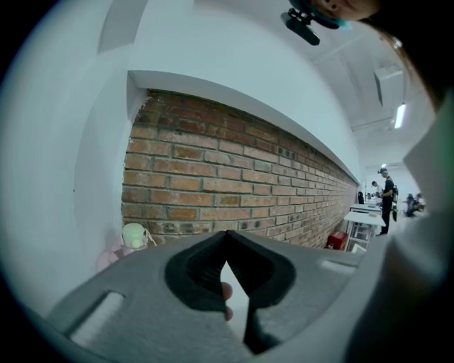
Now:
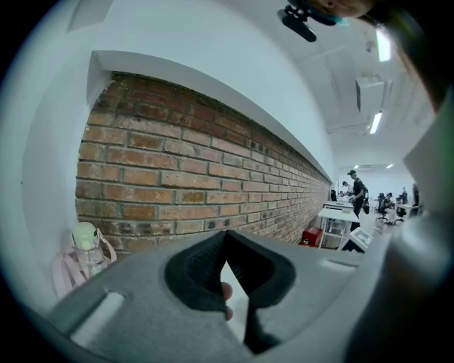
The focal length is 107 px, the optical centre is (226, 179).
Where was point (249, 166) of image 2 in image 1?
[277, 171]
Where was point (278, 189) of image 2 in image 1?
[305, 192]
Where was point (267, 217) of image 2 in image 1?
[294, 220]
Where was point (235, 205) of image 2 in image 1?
[265, 208]
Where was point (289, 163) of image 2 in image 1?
[314, 166]
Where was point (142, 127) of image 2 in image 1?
[184, 140]
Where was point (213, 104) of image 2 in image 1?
[243, 115]
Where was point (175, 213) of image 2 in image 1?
[214, 215]
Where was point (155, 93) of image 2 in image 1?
[191, 108]
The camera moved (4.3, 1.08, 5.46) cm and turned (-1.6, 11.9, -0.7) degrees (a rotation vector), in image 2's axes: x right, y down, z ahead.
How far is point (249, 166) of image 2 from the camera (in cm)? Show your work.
Match in image 1: (277, 171)
Lens distortion: small
Corrected for the turn = (277, 171) rotated by (1.6, -11.9, 0.7) degrees = (252, 169)
Parallax in x = 252 - 249 = 3 px, too small to triangulate
Depth by eye ≈ 55.6 cm
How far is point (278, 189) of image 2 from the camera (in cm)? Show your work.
Match in image 1: (305, 192)
Lens distortion: too large to triangulate
Depth by eye ≈ 73.1 cm
